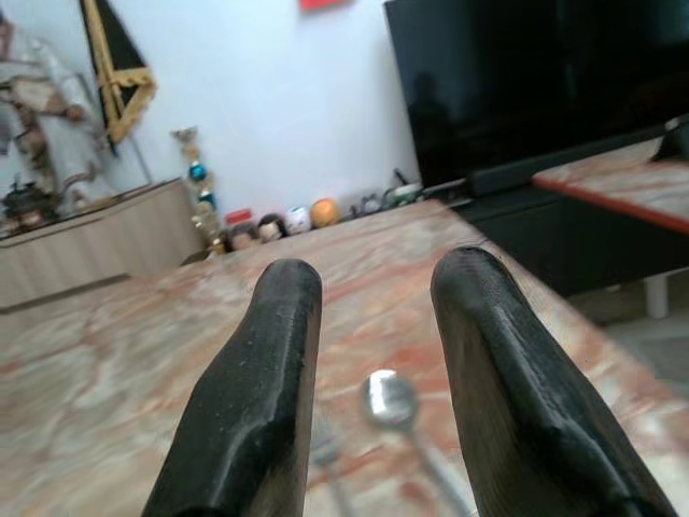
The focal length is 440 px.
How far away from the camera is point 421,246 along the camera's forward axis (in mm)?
729

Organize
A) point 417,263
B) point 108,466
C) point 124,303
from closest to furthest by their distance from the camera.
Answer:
point 108,466 < point 417,263 < point 124,303

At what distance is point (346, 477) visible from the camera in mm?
306

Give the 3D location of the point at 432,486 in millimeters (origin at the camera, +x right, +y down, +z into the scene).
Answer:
(55, 150, 280)

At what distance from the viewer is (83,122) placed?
140.3 centimetres

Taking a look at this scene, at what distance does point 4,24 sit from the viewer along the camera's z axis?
4.225 feet

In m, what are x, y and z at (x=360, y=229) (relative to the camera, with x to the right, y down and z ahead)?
(0.026, -0.055, 0.918)

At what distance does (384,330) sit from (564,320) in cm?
18.5

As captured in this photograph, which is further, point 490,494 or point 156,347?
point 156,347

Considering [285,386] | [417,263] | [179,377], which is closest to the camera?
[285,386]

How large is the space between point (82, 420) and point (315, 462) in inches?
12.41

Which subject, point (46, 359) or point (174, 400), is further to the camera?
point (46, 359)

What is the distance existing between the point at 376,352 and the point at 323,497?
0.17 meters

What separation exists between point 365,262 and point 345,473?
0.44 meters

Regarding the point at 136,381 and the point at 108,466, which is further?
the point at 136,381

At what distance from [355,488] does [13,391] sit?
1.897 feet

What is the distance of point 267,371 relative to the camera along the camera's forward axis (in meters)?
0.06

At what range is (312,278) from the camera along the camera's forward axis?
0.10m

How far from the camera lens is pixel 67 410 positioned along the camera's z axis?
512mm

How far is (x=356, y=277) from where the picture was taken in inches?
26.25

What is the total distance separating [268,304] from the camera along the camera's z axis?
8.2 cm

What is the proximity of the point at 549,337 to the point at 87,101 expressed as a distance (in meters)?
1.69

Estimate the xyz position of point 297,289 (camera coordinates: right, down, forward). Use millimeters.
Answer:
(-10, 7, 90)
